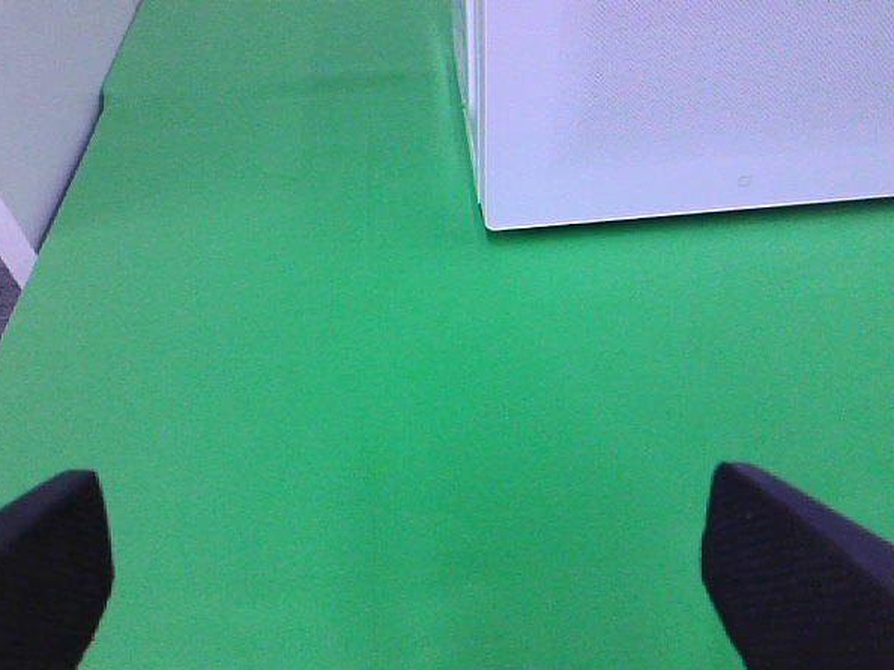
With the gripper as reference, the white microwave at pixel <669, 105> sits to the right.
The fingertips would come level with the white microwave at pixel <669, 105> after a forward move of 39.3 centimetres.
